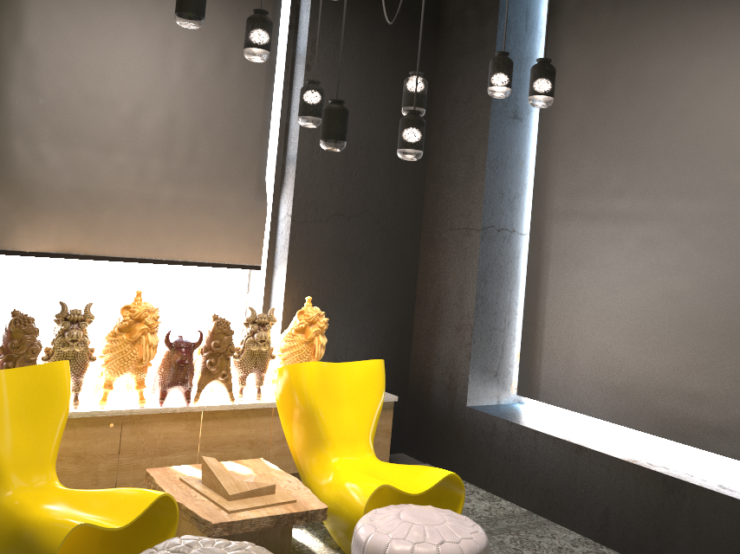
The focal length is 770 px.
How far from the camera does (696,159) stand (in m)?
4.34

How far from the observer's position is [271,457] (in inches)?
191

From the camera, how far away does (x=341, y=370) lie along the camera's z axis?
4338 millimetres

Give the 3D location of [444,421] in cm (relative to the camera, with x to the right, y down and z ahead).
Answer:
(53, 102, 548)

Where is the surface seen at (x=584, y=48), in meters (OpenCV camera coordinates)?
(1.46, -1.56, 5.07)

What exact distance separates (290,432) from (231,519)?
84 centimetres

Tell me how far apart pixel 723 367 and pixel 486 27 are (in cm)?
275

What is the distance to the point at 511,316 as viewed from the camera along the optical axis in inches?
215

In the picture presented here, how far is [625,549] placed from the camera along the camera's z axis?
4.16 meters

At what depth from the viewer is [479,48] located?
210 inches

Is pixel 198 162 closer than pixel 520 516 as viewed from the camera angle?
No

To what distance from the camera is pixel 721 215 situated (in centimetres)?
420

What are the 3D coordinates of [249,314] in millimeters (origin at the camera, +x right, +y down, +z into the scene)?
(-867, 267, 5572)

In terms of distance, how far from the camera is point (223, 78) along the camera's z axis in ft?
16.7

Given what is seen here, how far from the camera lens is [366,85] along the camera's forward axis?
5444 mm

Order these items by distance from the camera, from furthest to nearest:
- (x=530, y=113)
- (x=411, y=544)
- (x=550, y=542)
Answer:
(x=530, y=113) → (x=550, y=542) → (x=411, y=544)

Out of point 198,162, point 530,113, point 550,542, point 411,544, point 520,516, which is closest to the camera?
point 411,544

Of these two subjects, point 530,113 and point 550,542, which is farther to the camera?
point 530,113

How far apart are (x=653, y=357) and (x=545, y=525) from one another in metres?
1.16

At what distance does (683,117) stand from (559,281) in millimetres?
1366

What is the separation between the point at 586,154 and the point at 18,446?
3704 millimetres

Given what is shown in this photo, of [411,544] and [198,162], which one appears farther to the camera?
[198,162]

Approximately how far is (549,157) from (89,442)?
343 centimetres
